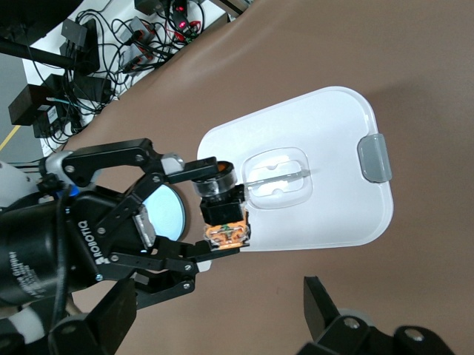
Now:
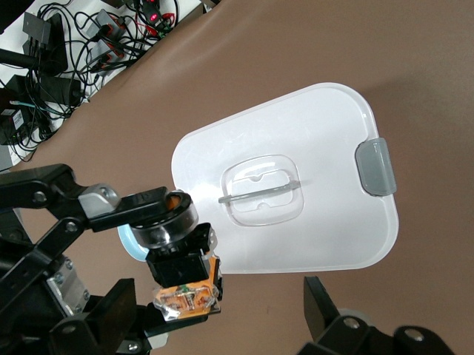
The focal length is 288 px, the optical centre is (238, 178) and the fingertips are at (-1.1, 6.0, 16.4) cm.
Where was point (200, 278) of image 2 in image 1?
[237, 219]
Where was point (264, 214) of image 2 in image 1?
[277, 198]
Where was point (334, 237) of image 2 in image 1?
[337, 218]
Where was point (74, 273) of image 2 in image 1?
[148, 216]
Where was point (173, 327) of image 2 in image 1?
[216, 256]
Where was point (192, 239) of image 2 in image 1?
[233, 194]
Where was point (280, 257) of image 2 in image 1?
[290, 236]
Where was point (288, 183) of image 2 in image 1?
[300, 171]
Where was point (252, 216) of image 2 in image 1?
[267, 200]
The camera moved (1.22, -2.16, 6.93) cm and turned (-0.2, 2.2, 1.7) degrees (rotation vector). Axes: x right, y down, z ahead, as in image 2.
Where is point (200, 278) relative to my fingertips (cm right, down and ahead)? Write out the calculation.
Match in image 1: (237, 219)
Lens distortion: small
With the camera's turn undone = (237, 219) rotated by (0.2, -2.2, -1.7) degrees = (227, 218)
Shift in y = 218 - 278 = -60 px
Pixels from centre = 218 - 178 = 40 px
Depth = (focal length * move down - pixels from centre * move ahead) / shift = (288 * (-2.16) - 40 * 6.93) / (-60) = (-622.08 - 277.2) / (-60) = -899.28 / (-60) = 15.0 cm
Right of the camera = (x - centre x) * depth / focal length = (200 - 238) * 15.0 / 288 = -2.0 cm
Down from the camera = (y - centre y) * depth / focal length = (278 - 178) * 15.0 / 288 = 5.2 cm
From the fingertips = (right, down, depth) - fingertips = (-2.0, 5.2, 15.0) - (-1.1, 6.0, 16.4) = (-0.9, -0.8, -1.4) cm
Between the fingers? yes
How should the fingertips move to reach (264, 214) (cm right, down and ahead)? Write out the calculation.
Match in image 1: (277, 198)
Lens distortion: small
With the camera's turn undone = (277, 198) rotated by (0.2, -2.2, -1.7) degrees = (266, 196)
Shift in y = 196 - 214 = -18 px
Pixels from centre = 196 - 178 = 18 px
Depth = (focal length * move down - pixels from centre * move ahead) / shift = (288 * (-2.16) - 18 * 6.93) / (-18) = (-622.08 - 124.74) / (-18) = -746.82 / (-18) = 41.5 cm
Right of the camera = (x - centre x) * depth / focal length = (264 - 238) * 41.5 / 288 = 3.7 cm
Down from the camera = (y - centre y) * depth / focal length = (214 - 178) * 41.5 / 288 = 5.2 cm
From the fingertips = (right, down, depth) - fingertips = (3.7, 5.2, 41.5) - (-1.1, 6.0, 16.4) = (4.8, -0.8, 25.1) cm
Between the fingers? no
